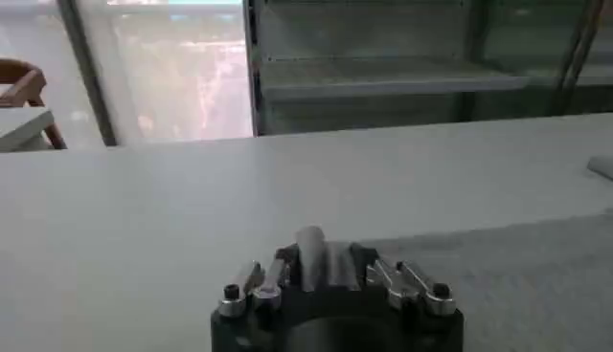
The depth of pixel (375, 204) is 10.5 inches.
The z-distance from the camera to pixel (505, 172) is 12.4 inches.
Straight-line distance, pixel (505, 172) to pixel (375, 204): 6.0 inches.
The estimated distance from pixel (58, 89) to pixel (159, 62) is 18.7 inches.
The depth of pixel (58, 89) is 55.5 inches.
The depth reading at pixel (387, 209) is 10.3 inches.
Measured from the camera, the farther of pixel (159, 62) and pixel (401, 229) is pixel (159, 62).
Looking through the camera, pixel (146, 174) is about 12.1 inches away.
